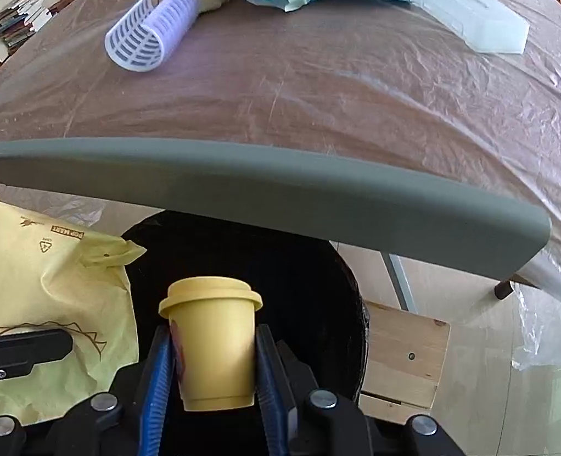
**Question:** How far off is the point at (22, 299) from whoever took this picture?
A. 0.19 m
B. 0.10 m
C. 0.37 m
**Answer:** B

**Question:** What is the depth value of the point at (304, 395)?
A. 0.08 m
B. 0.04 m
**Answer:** A

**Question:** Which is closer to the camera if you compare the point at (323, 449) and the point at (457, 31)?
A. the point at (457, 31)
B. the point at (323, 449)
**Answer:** B

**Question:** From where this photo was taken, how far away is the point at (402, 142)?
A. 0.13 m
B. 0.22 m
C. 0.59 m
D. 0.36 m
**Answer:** A

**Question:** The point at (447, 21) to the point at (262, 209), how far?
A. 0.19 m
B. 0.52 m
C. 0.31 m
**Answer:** A

